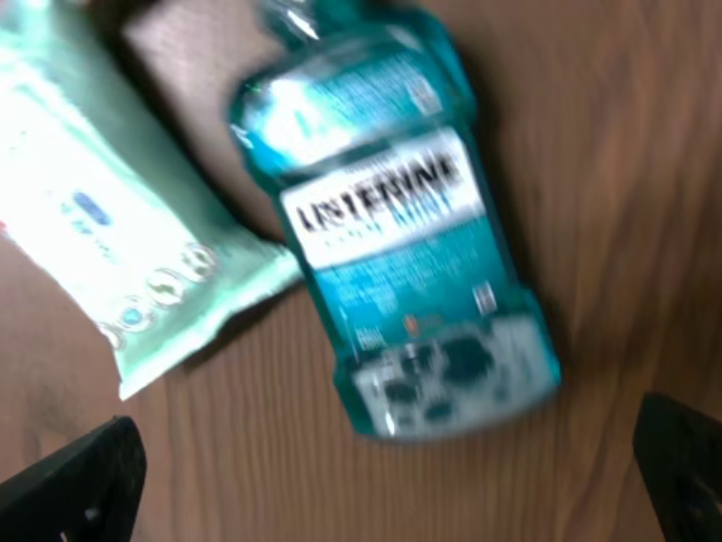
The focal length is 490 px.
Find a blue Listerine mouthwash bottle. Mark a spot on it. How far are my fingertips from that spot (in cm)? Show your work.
Where the fingertips would meet: pixel (373, 448), depth ≈ 9.5 cm
Blue Listerine mouthwash bottle: pixel (354, 115), depth ≈ 14.2 cm
Ahead = object depth - fingertip depth = 14.2 - 9.5 = 4.7 cm
Right of the fingertips ≈ -0.6 cm
Down from the fingertips ≈ -8.0 cm
Distance = sqrt(ahead^2 + right^2 + down^2) = sqrt(4.7^2 + (-0.6)^2 + (-8.0)^2) = 9.3 cm
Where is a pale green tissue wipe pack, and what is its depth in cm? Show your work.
Pixel: (33, 130)
Edges: (26, 252), (164, 132)
Size in the image = sqrt((164 - 26)^2 + (252 - 132)^2) = 183 px
Physical size ≈ 6.3 cm
Distance from the camera = focal length * physical size / size in the image = 490 * 6.3 / 183 = 16.9 cm
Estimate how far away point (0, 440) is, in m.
0.22
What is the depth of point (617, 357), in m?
0.19
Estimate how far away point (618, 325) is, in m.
0.19
